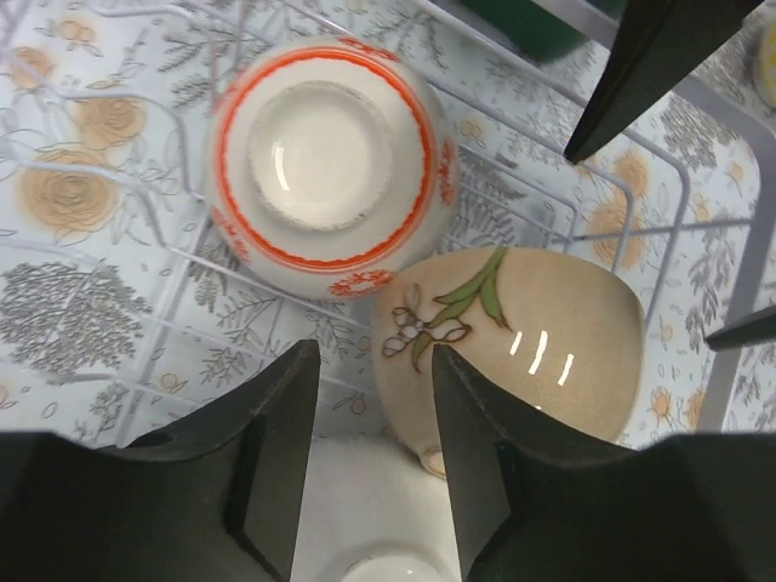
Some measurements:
(1) Question for the scene: gripper goes 30mm ahead in its facing direction — is the beige bowl seen at (548, 324) still beyond it?
Solution: No
(2) How far is the white bowl seen at (332, 176) from the end of the gripper fingers?
Solution: Around 60mm
(3) Follow the gripper's pointing line: does it get within 35mm of the beige bowl seen at (548, 324)?
Solution: No
